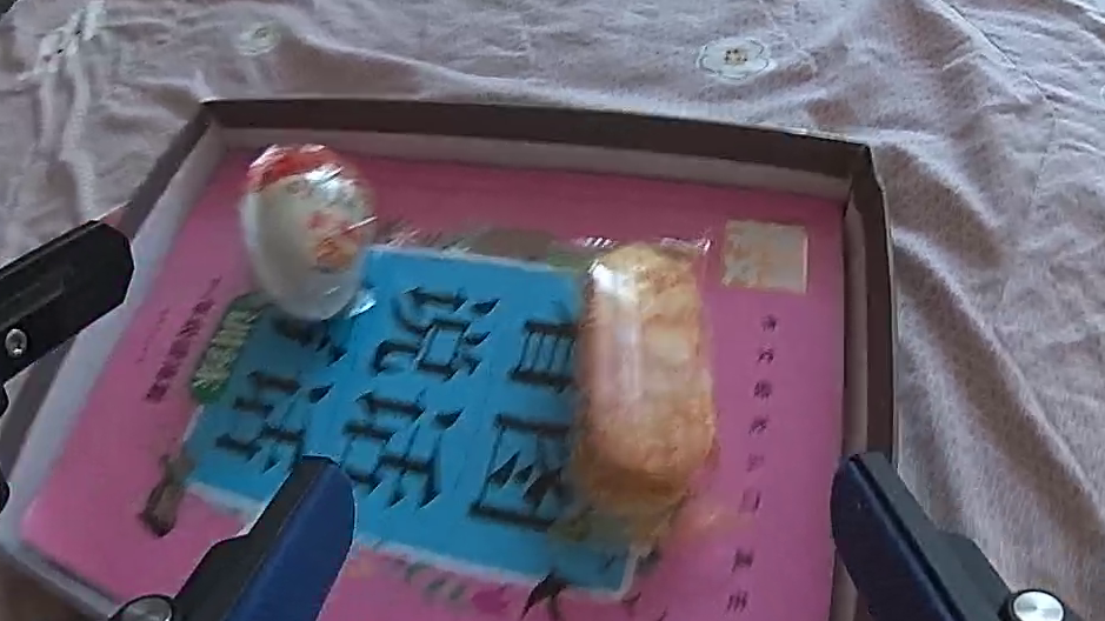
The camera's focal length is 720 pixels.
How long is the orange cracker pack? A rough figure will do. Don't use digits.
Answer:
Ten centimetres.
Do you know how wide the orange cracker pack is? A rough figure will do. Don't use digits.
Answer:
Four centimetres.
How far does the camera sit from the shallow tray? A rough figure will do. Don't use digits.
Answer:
Twenty-two centimetres.
